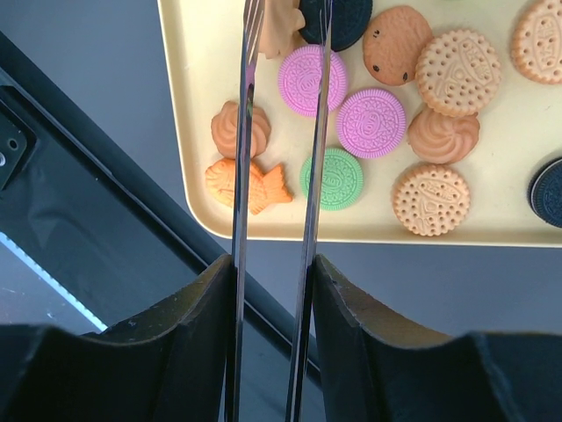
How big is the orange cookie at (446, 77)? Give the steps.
True span ≈ 4.8 cm
Opposite edges: (418, 87), (498, 60)
Span in the image = √((498 − 418)² + (87 − 60)²) = 84 px
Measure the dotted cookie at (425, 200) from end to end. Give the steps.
True span ≈ 4.8 cm
Opposite edges: (392, 200), (469, 200)
Span in the image = 469 − 392 = 77 px
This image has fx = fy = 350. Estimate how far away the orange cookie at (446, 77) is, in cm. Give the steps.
Depth = focal length × true span ÷ span in the image = 350 × 4.8 ÷ 84 = 20.0 cm
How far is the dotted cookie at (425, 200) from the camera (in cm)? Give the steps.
Depth = focal length × true span ÷ span in the image = 350 × 4.8 ÷ 77 = 21.8 cm
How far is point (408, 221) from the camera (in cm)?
23.5
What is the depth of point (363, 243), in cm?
26.1
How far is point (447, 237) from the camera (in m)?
0.237
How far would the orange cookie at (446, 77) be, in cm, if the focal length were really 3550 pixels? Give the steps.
Depth = focal length × true span ÷ span in the image = 3550 × 4.8 ÷ 84 = 202.9 cm
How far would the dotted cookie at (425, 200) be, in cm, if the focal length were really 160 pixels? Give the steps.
Depth = focal length × true span ÷ span in the image = 160 × 4.8 ÷ 77 = 10.0 cm
